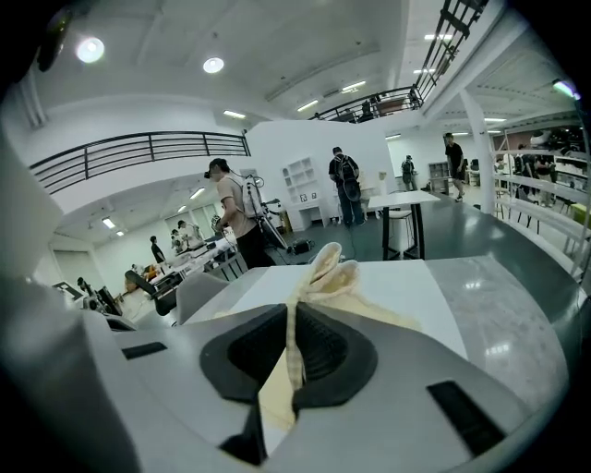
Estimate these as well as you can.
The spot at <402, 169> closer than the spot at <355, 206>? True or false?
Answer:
False
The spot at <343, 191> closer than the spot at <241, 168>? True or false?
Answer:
True
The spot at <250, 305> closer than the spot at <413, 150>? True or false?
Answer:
True
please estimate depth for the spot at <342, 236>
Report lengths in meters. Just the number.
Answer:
2.76
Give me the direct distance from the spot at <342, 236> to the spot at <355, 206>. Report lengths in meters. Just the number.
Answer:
0.82
